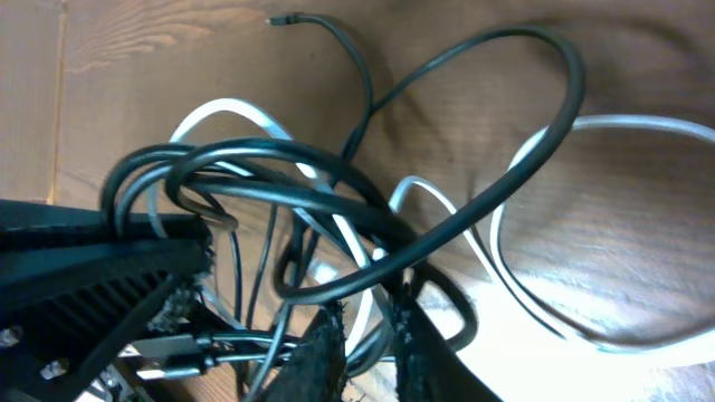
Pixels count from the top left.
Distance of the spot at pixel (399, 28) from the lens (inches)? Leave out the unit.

8.4

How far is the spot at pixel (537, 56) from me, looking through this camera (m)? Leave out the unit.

0.165

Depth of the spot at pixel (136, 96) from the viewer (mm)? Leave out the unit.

469

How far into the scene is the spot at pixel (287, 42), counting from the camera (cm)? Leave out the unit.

27.8

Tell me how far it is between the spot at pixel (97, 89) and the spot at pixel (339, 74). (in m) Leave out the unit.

0.521

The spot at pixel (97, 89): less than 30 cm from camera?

no

